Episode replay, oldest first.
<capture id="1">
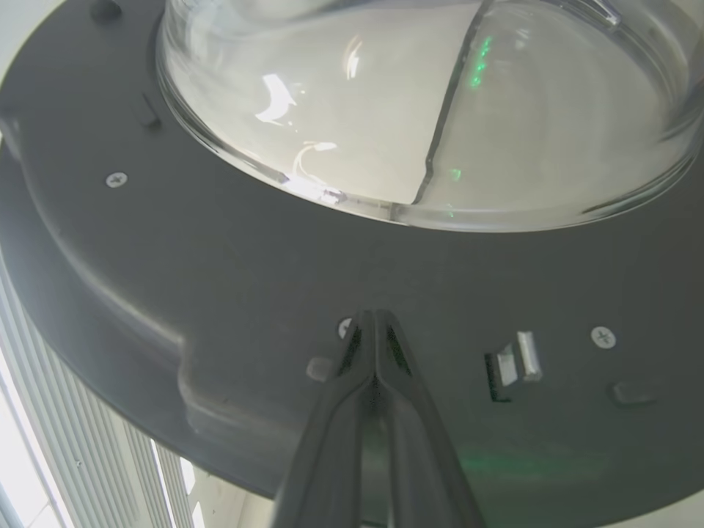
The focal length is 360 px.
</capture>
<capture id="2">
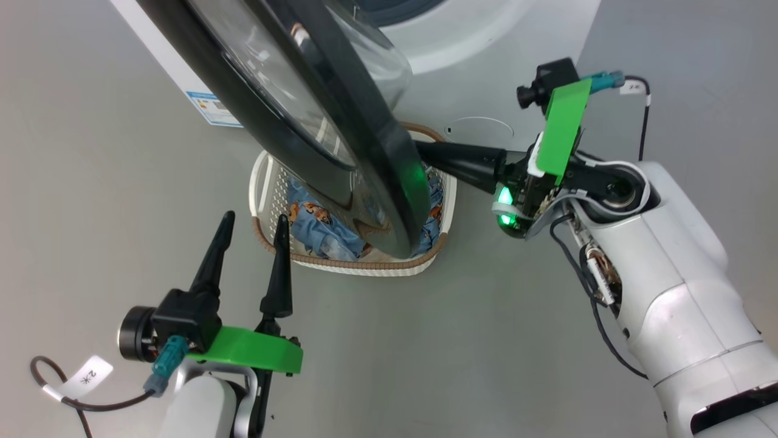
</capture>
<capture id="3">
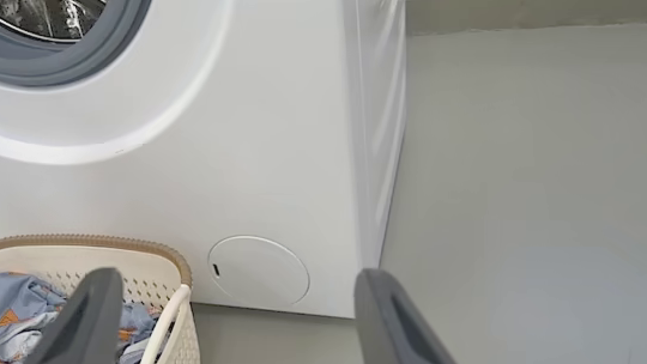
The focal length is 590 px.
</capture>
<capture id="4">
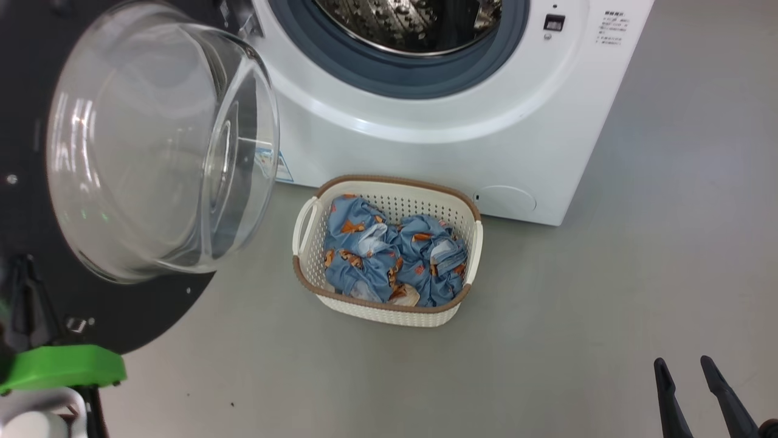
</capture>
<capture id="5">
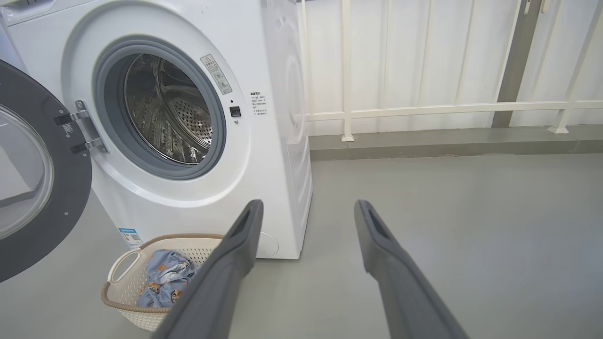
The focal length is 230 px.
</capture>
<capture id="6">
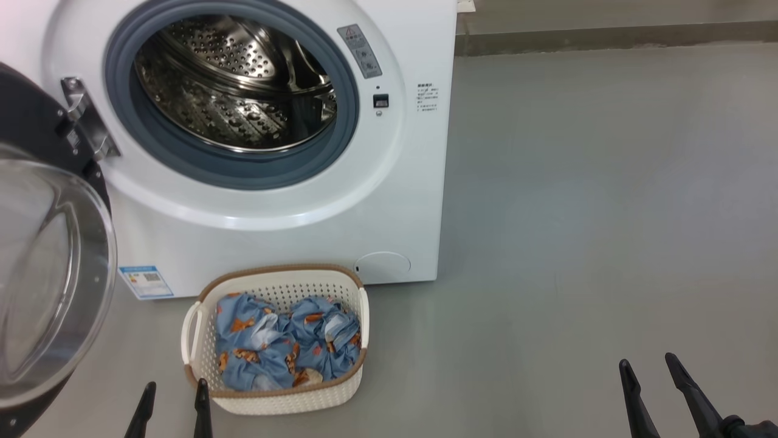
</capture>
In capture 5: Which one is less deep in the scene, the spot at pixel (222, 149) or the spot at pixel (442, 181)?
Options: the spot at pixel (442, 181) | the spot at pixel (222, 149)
the spot at pixel (222, 149)
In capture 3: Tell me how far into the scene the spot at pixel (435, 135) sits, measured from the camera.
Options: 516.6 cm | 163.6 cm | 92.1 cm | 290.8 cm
92.1 cm
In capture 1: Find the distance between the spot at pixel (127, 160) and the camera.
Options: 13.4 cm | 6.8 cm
13.4 cm
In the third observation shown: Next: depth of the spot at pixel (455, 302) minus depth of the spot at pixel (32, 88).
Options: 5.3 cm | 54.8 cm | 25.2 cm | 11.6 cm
11.6 cm
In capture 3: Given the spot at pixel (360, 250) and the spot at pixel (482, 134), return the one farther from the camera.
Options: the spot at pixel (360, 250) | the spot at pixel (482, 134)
the spot at pixel (482, 134)
